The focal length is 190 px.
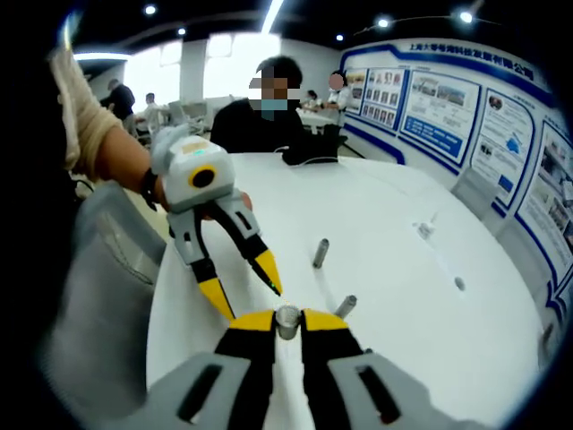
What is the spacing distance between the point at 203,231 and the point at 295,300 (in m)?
0.216

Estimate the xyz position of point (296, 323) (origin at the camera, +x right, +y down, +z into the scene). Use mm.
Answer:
(5, 68, 112)

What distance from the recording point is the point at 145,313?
0.225 metres

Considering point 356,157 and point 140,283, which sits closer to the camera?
point 140,283

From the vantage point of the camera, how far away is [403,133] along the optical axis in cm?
214.6

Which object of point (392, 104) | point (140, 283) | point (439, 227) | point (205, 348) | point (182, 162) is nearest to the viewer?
point (182, 162)

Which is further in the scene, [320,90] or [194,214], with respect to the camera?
[320,90]

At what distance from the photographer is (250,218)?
0.206 metres

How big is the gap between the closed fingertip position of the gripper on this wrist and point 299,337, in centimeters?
11.8

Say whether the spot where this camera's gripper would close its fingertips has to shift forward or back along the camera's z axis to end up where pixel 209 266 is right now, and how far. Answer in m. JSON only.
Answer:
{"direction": "forward", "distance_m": 0.043}

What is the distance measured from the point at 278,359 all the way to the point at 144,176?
0.308 meters

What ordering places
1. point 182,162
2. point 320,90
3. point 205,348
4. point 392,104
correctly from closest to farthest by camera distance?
point 182,162
point 205,348
point 392,104
point 320,90

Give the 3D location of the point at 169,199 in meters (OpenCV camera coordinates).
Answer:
(-0.115, -0.021, 0.155)

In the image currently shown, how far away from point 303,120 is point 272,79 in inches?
62.74

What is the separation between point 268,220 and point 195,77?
4.693 meters

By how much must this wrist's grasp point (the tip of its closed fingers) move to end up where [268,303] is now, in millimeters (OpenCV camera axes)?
(-33, 51, 117)

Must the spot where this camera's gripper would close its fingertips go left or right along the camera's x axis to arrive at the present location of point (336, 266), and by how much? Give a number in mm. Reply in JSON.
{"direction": "right", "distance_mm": 76}

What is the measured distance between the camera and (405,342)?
19.6cm

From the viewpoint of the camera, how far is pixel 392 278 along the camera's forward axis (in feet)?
0.960

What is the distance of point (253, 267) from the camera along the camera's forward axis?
0.630 ft

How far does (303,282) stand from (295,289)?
0.058 ft

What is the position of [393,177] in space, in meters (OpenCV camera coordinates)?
(0.436, -0.183, 0.687)

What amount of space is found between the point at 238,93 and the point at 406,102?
345.3cm

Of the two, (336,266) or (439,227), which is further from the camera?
(439,227)

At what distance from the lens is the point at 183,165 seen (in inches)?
5.45

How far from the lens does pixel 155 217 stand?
146.7 centimetres

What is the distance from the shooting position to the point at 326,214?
422 millimetres
